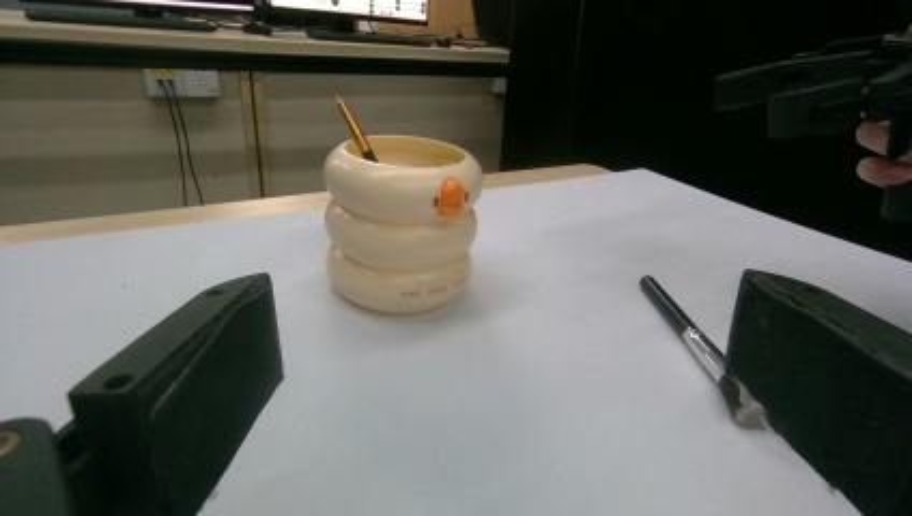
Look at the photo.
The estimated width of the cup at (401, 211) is 9.6 cm.
